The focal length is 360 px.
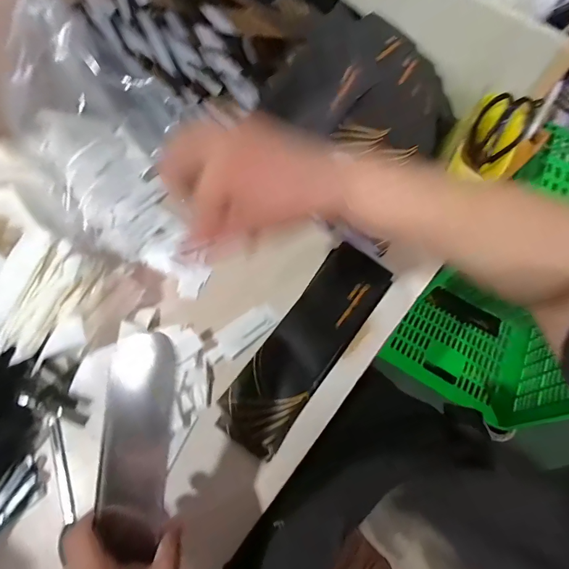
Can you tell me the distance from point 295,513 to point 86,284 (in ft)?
1.142

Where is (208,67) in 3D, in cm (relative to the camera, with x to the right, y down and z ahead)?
(-9.6, -27.3, 45.2)

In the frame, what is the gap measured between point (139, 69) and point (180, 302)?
12.48 inches

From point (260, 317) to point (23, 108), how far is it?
0.430 metres

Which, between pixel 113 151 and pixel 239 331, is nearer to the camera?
pixel 239 331

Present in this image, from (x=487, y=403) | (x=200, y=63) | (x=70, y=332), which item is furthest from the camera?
(x=487, y=403)

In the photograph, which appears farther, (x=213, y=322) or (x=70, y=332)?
(x=213, y=322)

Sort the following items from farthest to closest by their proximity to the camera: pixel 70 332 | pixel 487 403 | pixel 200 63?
1. pixel 487 403
2. pixel 200 63
3. pixel 70 332

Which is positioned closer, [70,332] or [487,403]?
[70,332]

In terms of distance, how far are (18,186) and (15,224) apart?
0.156 ft

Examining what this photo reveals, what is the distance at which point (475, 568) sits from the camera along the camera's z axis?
0.683ft

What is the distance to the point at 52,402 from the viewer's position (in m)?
0.441

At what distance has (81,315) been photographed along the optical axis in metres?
0.418

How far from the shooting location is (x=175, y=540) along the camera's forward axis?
308mm

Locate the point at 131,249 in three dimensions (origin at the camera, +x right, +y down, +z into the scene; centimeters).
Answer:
(-21.4, -4.9, 50.1)

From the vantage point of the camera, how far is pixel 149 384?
11.53 inches

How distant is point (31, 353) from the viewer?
0.429 metres

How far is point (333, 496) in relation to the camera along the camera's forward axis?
40.9cm

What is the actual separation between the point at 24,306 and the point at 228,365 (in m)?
0.247

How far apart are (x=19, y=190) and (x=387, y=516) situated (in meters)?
0.535

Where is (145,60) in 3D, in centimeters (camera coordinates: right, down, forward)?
(-18.6, -30.1, 48.2)

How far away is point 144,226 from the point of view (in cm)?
51.3

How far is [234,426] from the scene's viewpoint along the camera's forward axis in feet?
1.424
